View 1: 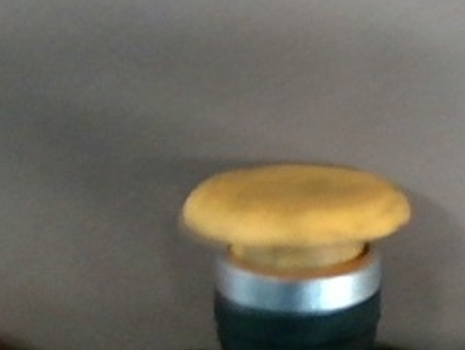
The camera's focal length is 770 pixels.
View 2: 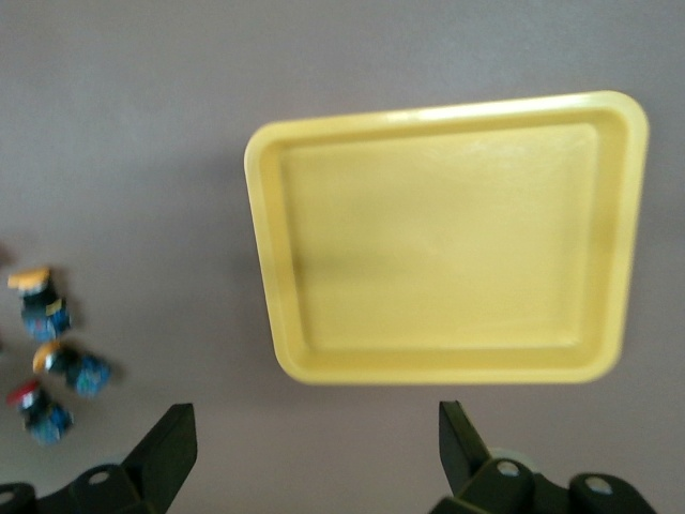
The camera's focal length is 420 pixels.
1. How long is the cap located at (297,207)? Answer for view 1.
41 mm
